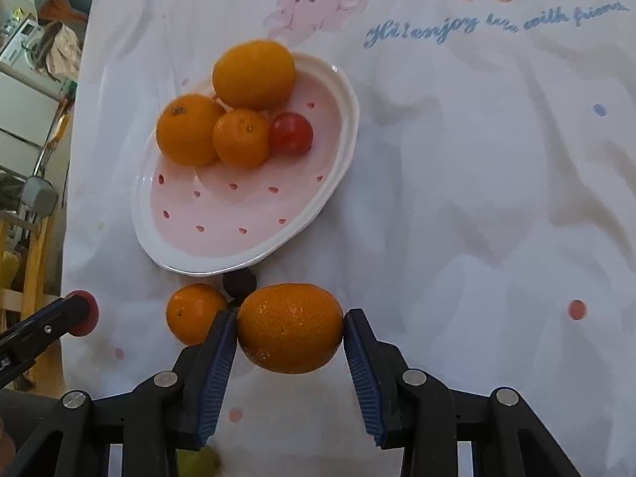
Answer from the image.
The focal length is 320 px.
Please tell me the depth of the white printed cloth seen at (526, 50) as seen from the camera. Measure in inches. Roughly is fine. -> 6 in
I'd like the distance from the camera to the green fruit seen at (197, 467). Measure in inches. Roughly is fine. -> 6 in
